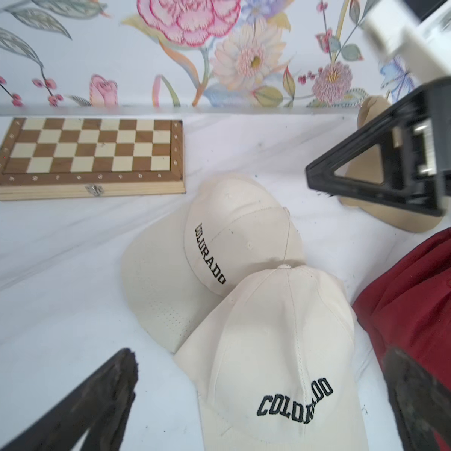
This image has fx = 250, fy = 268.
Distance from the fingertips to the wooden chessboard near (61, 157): 15in.
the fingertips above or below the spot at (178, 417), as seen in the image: Above.
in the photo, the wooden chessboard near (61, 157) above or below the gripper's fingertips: Above.
